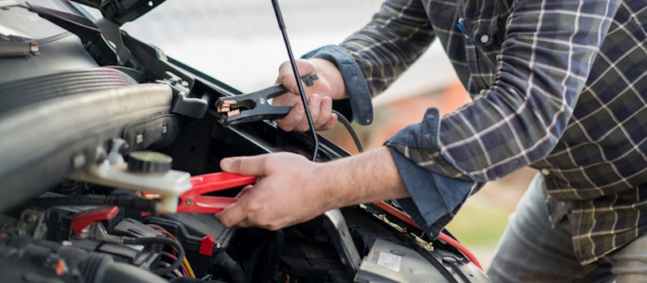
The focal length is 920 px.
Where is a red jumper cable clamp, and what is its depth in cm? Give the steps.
Position in the image: (211, 186)
Endpoints: (177, 207), (255, 176)
Apparent size = sqrt((255 - 177)^2 + (207 - 176)^2) = 84 px
Real size: about 10.8 cm
Depth = focal length * real size / apparent size = 920 * 10.8 / 84 = 118.3 cm
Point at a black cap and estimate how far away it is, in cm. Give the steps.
Position in the image: (149, 162)
Endpoints: (128, 160), (170, 163)
Apparent size = sqrt((170 - 128)^2 + (163 - 160)^2) = 42 px
Real size: about 4.7 cm
Depth = focal length * real size / apparent size = 920 * 4.7 / 42 = 103.0 cm
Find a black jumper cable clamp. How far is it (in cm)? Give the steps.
Position in the image: (255, 104)
Endpoints: (221, 115), (318, 78)
Apparent size = sqrt((318 - 221)^2 + (115 - 78)^2) = 104 px
Real size: about 16.1 cm
Depth = focal length * real size / apparent size = 920 * 16.1 / 104 = 142.4 cm
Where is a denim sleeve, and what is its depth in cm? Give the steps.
Position in the image: (426, 183)
Endpoints: (413, 124), (441, 230)
Apparent size = sqrt((441 - 413)^2 + (230 - 124)^2) = 110 px
Real size: about 14.5 cm
Depth = focal length * real size / apparent size = 920 * 14.5 / 110 = 121.3 cm
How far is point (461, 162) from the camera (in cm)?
120.9
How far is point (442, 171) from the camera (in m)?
1.212
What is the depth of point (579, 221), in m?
1.618
